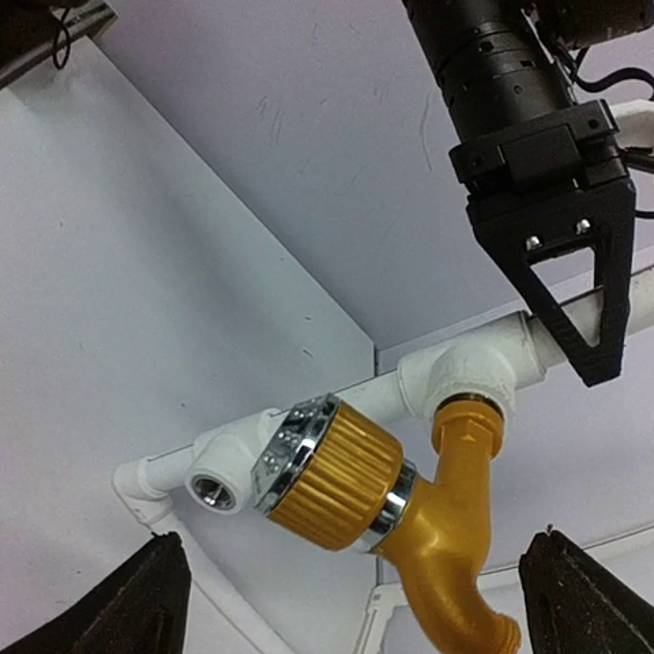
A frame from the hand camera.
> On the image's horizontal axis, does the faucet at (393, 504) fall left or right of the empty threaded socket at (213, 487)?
Right.
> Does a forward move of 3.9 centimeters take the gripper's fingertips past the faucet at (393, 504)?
Yes.
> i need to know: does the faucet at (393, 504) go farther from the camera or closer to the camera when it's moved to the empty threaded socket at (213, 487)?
Farther.
